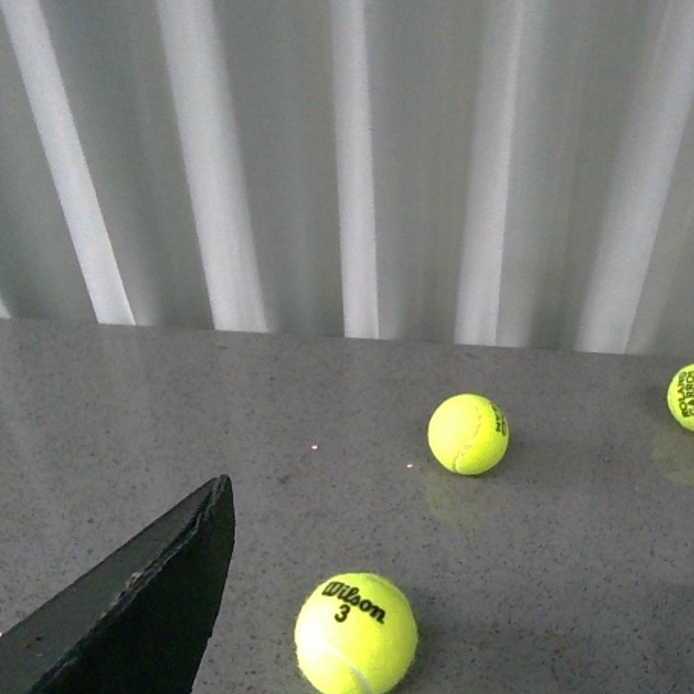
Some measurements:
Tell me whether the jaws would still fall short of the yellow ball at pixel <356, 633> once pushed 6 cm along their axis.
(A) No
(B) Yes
B
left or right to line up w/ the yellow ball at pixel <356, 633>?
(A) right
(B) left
B
